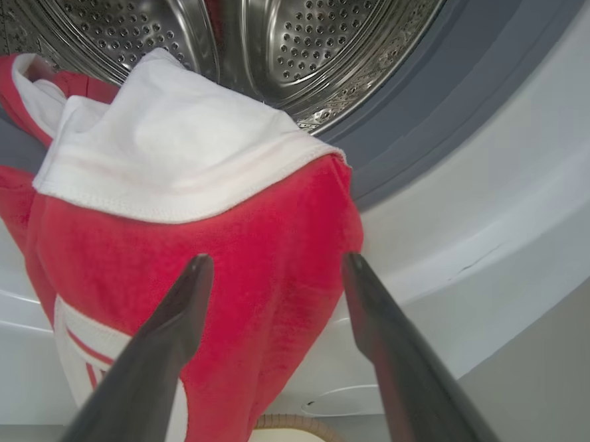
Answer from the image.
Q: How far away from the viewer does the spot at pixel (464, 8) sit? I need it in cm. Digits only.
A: 12.7
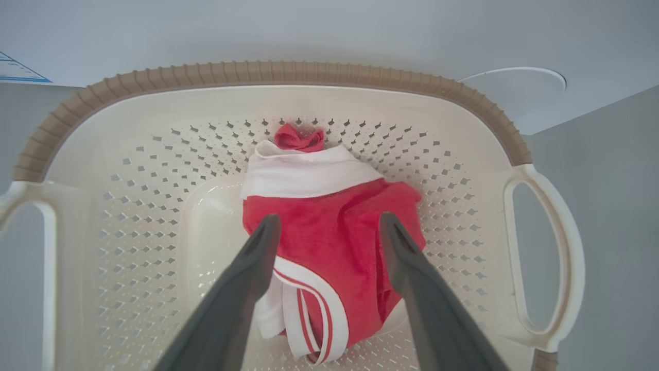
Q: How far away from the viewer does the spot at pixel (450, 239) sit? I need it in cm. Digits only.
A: 18.3
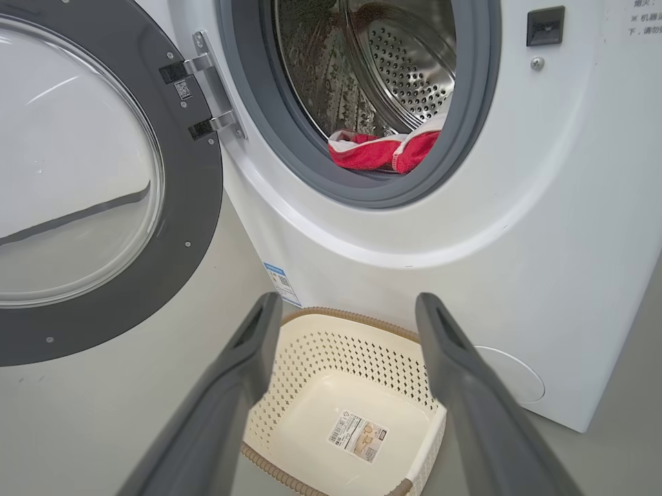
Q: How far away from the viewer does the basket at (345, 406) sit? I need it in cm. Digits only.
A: 53.9
